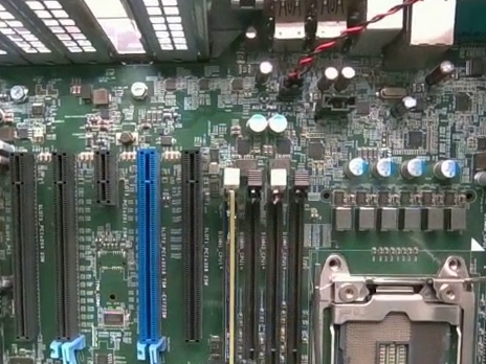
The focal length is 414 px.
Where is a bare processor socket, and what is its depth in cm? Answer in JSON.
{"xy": [392, 354], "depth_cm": 19.7}
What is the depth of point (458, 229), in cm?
18.8
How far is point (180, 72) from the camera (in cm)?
19.5
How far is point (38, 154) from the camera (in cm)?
20.1
